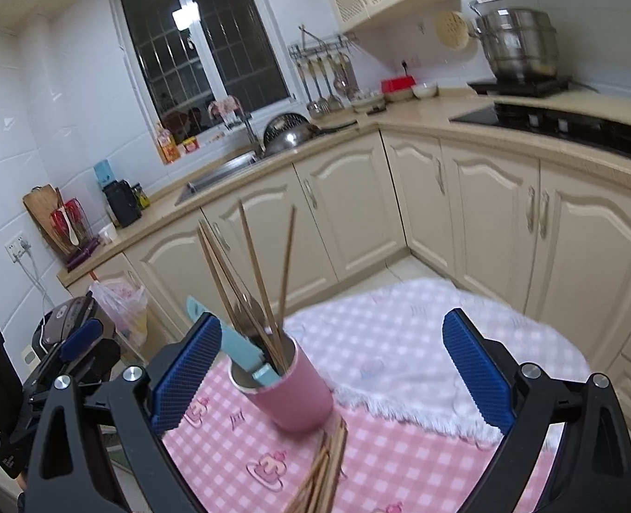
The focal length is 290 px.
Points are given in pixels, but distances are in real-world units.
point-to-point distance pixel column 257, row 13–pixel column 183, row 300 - 1.72 metres
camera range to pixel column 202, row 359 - 0.10 metres
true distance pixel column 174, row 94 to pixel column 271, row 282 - 1.26 metres
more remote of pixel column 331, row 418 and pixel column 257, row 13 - pixel column 257, row 13
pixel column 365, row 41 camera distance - 1.46 metres
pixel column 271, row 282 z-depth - 1.37 metres
